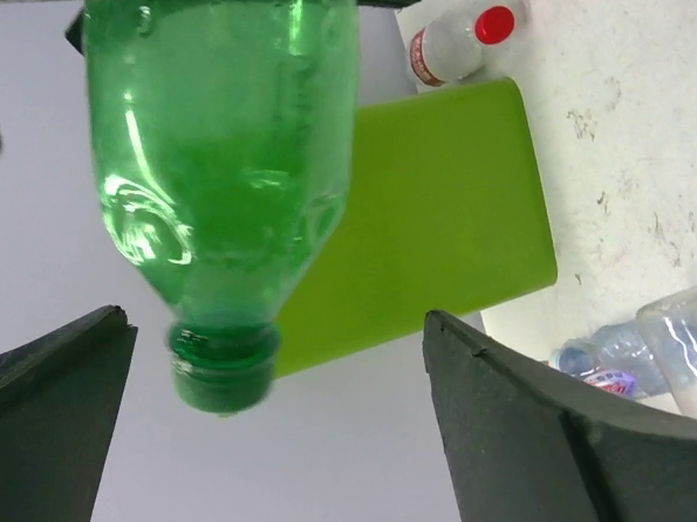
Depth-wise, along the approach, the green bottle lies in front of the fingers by 6 millimeters.
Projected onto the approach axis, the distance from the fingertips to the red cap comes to 373 millimeters.
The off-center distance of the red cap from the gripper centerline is 185 millimeters right.
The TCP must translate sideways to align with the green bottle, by 8 millimeters left.
